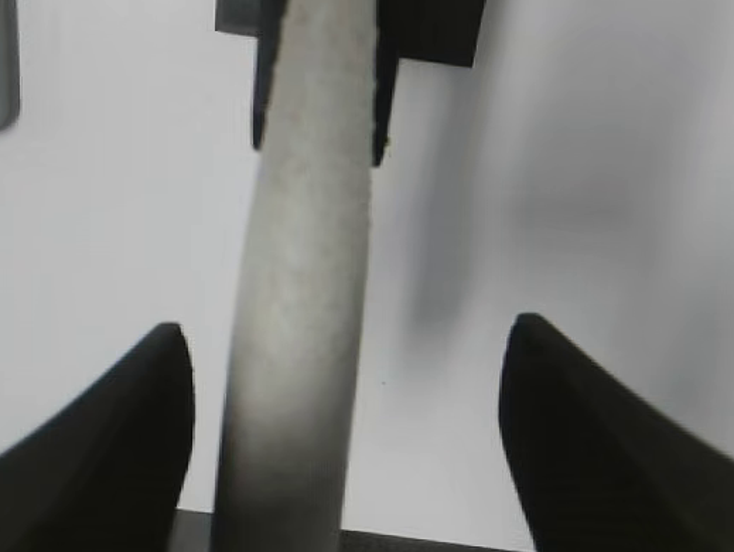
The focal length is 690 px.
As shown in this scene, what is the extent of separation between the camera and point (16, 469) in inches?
3.11

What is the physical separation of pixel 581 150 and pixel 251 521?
0.170 m

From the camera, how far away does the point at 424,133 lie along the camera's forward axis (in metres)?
0.219

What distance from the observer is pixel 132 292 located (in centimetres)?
24.7

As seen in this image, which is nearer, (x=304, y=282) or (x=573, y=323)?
(x=304, y=282)

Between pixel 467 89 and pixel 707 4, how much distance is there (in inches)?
2.84

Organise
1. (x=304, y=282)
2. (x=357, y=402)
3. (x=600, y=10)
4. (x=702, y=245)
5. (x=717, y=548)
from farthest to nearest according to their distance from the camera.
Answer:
(x=357, y=402) > (x=702, y=245) > (x=600, y=10) > (x=304, y=282) > (x=717, y=548)

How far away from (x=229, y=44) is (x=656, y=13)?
4.99 inches

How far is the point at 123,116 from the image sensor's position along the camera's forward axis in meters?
0.217

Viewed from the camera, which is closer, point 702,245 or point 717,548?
point 717,548

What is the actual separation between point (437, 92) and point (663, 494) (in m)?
0.159

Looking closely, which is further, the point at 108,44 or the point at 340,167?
the point at 108,44

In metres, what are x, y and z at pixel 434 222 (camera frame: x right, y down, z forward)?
(0.023, -0.018, 0.233)

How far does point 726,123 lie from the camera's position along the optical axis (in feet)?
0.711

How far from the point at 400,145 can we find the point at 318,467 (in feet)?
0.481

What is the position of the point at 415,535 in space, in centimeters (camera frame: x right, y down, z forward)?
(2.0, 10.9, 30.2)

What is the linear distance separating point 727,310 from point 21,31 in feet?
0.819

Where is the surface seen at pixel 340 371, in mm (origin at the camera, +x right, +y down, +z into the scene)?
(-4, 12, 91)

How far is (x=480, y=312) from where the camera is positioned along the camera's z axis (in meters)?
0.250

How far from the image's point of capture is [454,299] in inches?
9.73

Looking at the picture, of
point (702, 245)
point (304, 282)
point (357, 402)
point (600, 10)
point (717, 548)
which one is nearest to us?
point (717, 548)

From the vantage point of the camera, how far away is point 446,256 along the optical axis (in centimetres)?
23.9

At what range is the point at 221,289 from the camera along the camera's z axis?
0.246 m
